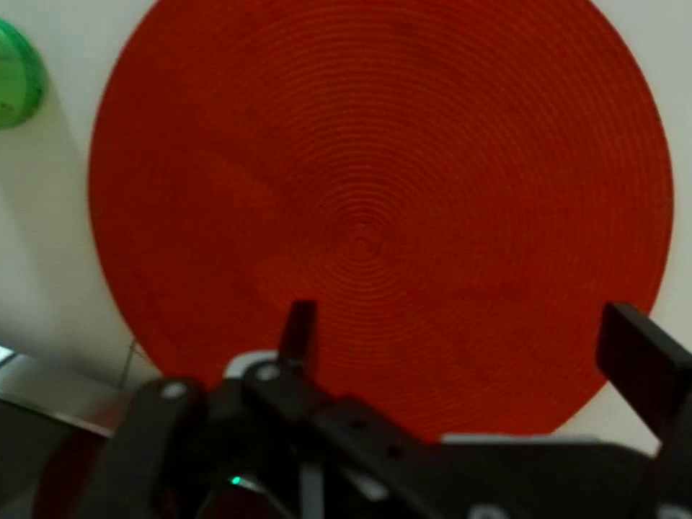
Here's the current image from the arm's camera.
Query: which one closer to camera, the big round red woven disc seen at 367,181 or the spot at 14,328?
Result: The big round red woven disc seen at 367,181.
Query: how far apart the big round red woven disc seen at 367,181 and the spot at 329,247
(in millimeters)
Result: 52 mm.
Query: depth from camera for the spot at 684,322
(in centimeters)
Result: 33.0 cm.
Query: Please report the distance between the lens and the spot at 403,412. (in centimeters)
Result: 38.2 cm.
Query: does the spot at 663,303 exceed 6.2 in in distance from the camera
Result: Yes.
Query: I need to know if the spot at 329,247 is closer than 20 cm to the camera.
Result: No.
